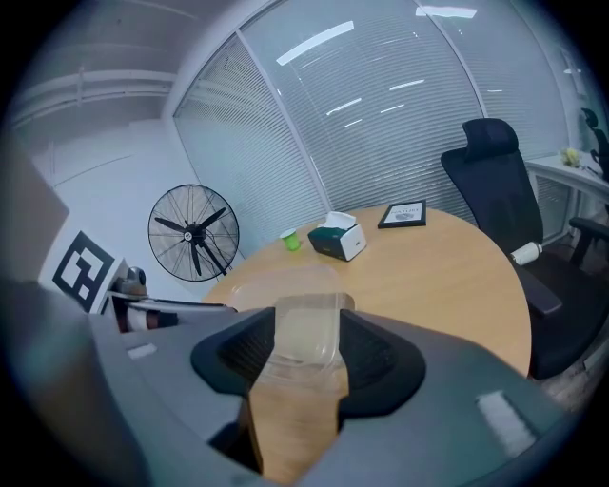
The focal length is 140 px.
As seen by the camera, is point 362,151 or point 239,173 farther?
point 239,173

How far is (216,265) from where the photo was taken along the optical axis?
1090 mm

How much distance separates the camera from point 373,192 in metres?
0.763

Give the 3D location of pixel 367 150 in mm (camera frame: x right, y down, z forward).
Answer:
(327, -485, 666)

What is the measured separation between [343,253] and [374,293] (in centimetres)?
13.4

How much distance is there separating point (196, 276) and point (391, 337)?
1.317 m

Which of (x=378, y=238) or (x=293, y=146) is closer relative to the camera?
(x=378, y=238)

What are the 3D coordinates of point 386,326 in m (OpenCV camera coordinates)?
(0.041, 0.044, 0.062)

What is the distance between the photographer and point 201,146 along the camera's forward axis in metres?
0.964

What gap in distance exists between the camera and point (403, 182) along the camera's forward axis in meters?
0.673

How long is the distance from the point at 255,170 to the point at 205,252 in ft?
2.489

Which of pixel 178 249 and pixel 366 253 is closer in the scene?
pixel 366 253

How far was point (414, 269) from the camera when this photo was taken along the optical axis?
0.804 feet

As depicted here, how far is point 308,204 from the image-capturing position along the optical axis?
0.931m

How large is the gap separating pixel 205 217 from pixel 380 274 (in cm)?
116.7

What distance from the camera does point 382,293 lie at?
0.238 metres

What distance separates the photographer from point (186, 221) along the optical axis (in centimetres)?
88.9

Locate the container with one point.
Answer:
[305,328]
